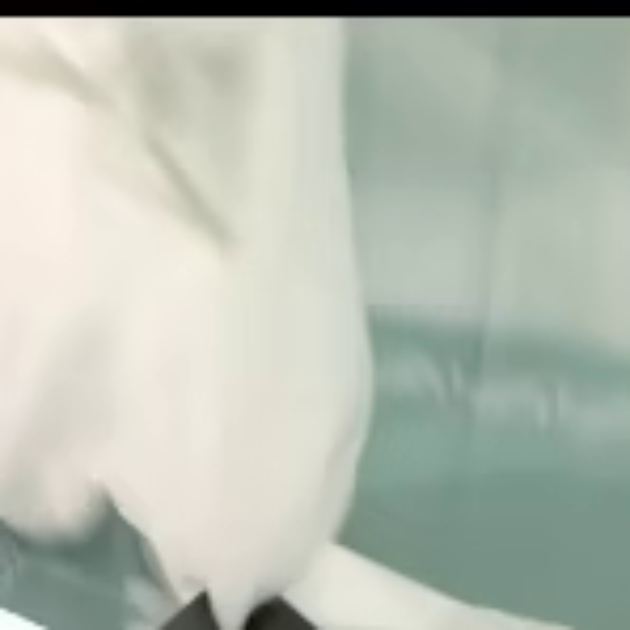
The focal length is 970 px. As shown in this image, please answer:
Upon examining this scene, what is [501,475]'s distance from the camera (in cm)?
33.1

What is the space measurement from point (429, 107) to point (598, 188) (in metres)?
0.059

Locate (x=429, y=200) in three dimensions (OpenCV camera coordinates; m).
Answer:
(0.037, -0.037, 0.330)

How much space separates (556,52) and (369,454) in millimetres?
146

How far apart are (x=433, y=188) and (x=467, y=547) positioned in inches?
4.90

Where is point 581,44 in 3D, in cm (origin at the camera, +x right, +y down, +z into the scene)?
(7.6, -7.7, 29.8)

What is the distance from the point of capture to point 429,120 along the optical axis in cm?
32.5

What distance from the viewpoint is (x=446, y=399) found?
1.108 feet

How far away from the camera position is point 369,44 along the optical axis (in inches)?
13.32

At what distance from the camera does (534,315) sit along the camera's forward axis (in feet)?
1.044

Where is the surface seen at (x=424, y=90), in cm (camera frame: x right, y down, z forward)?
(3.4, -7.1, 32.4)

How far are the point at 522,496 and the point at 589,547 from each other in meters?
0.027

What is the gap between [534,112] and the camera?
1.009 ft

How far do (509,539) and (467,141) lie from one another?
0.133 m

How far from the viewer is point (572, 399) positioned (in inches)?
12.43

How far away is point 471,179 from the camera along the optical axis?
12.64 inches

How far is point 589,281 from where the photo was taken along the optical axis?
0.308 meters

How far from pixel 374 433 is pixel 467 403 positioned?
3.7 cm
